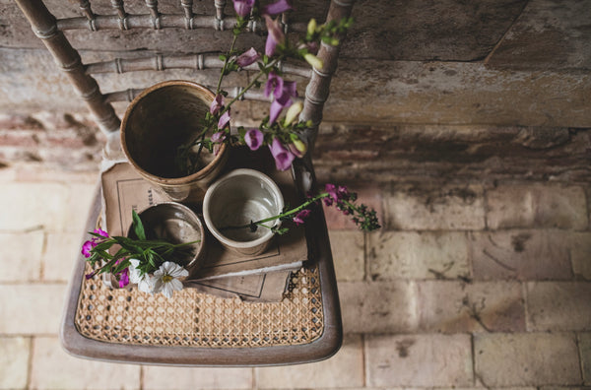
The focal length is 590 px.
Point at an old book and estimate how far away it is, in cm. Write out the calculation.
Position in the image: (218, 257)
Opposite edges: (103, 192), (298, 267)
Span in the image = √((298 - 103)² + (267 - 192)²) = 209 px
Actual span ≈ 29.2 cm
Depth = focal length · actual span / span in the image = 590 · 29.2 / 209 = 82.4 cm
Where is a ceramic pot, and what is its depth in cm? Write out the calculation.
Position in the image: (166, 134)
Opposite edges: (158, 84), (184, 199)
Span in the image = √((184 - 158)² + (199 - 84)²) = 118 px
Actual span ≈ 15.3 cm
Depth = focal length · actual span / span in the image = 590 · 15.3 / 118 = 76.5 cm
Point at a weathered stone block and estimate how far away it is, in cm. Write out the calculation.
Position in the image: (196, 378)
Opposite edges: (142, 377), (252, 378)
Span in the image = √((252 - 142)² + (378 - 377)²) = 110 px
Actual span ≈ 23.4 cm
Depth = focal length · actual span / span in the image = 590 · 23.4 / 110 = 125.5 cm
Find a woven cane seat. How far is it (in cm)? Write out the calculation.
Position in the image: (206, 319)
Opposite edges: (62, 323), (340, 313)
Span in the image = √((340 - 62)² + (323 - 313)²) = 278 px
Actual span ≈ 40.0 cm
Depth = focal length · actual span / span in the image = 590 · 40.0 / 278 = 84.9 cm
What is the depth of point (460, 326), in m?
1.283
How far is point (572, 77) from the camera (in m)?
0.961
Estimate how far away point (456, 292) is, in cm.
130.0
